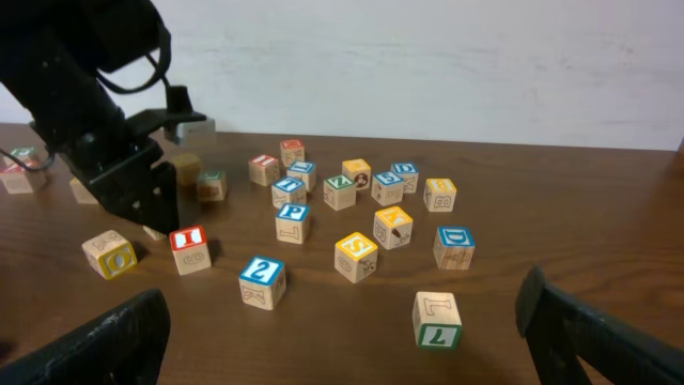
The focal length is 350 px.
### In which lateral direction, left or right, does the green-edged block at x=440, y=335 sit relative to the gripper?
right

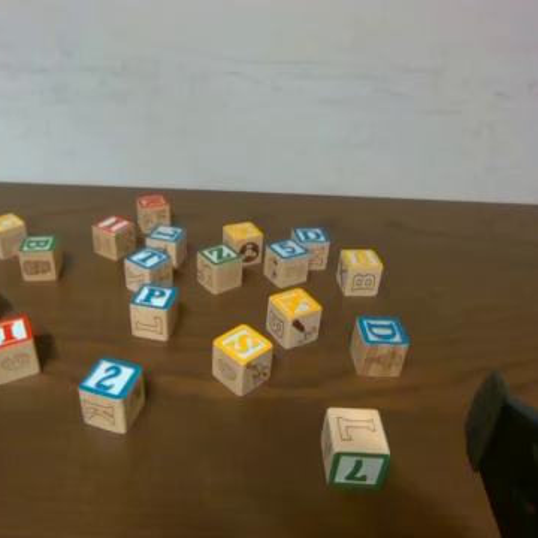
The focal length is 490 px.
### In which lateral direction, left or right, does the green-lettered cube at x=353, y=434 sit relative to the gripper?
right

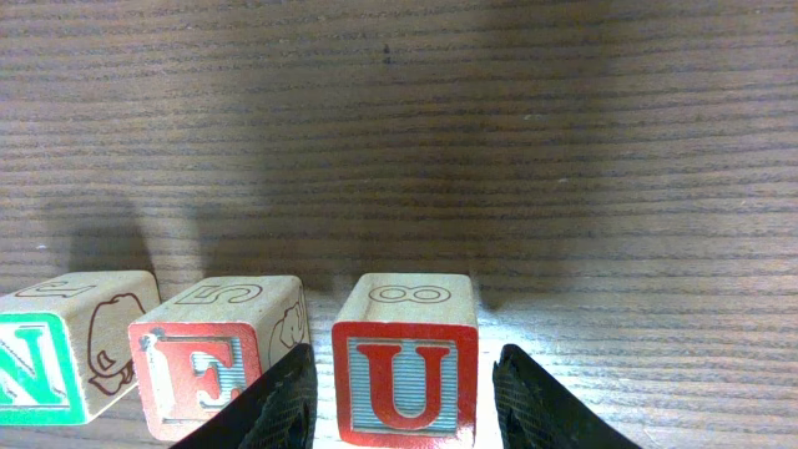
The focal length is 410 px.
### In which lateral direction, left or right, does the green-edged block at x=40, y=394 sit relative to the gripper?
left

